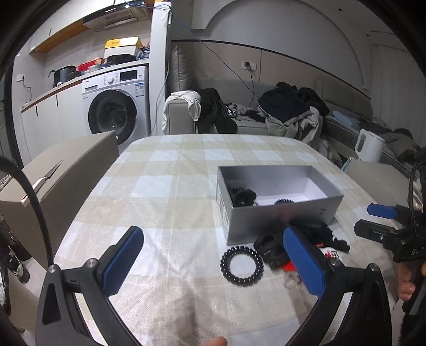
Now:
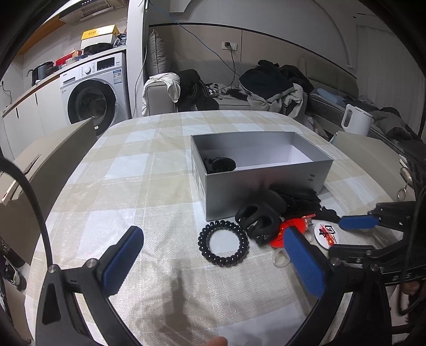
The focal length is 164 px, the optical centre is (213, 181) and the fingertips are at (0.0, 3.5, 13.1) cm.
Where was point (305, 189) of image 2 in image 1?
[317, 222]
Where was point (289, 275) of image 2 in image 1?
[296, 295]
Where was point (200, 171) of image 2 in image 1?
[226, 201]
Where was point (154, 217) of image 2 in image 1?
[179, 238]
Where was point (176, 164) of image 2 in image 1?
[200, 189]
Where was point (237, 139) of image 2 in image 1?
[260, 171]
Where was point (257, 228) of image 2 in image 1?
[272, 255]
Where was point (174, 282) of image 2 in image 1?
[197, 297]
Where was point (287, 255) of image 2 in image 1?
[295, 278]
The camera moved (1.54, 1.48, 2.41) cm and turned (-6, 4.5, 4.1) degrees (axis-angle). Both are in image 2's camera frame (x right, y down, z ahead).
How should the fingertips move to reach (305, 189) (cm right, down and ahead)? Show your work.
Match in image 1: (317, 222)
Lens distortion: too large to triangulate
Estimated depth: about 19.6 cm
Right of the camera: about 12.4 cm
Down from the camera: about 1.1 cm
Offset = (right, down, depth) - fingertips = (12.4, 1.1, 19.6) - (0.0, 3.5, 13.1) = (12.4, -2.4, 6.5) cm
Between the fingers? no
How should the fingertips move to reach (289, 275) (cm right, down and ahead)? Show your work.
Match in image 1: (296, 295)
Lens distortion: too large to triangulate
Estimated depth: about 12.8 cm
Right of the camera: about 7.4 cm
Down from the camera: about 9.1 cm
Offset = (right, down, depth) - fingertips = (7.4, 9.1, 12.8) - (0.0, 3.5, 13.1) = (7.4, 5.6, -0.3) cm
Between the fingers? no
